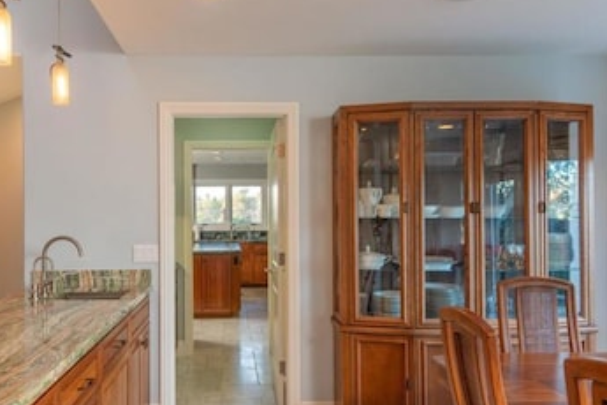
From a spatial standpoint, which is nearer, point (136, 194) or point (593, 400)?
point (593, 400)

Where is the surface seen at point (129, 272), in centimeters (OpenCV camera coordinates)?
(-112, 45, 316)

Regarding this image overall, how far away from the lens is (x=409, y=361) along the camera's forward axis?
304 cm

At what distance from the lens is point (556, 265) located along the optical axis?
10.8 feet

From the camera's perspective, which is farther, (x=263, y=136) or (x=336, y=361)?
(x=263, y=136)

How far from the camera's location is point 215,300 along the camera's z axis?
266 inches

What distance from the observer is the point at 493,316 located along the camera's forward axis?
3169 mm

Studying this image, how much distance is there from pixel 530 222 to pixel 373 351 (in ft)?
3.82

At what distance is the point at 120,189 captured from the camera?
318 cm

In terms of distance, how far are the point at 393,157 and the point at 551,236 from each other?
1.05 m

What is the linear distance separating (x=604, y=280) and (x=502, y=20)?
6.02 feet

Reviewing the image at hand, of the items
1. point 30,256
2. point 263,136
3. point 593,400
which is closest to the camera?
point 593,400

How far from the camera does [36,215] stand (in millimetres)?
3082

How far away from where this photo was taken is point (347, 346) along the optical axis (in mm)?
3107

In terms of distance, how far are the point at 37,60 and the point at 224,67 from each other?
120cm

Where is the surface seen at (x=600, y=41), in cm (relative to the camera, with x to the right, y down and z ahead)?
(171, -94, 336)

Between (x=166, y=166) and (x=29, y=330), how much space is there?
149 centimetres

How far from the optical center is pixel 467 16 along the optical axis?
2.85 meters

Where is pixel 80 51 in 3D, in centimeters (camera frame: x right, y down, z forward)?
(-143, -96, 317)

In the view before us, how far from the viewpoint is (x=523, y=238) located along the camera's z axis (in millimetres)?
3199

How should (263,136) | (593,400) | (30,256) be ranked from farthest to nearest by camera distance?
(263,136), (30,256), (593,400)

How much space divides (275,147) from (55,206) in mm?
1593
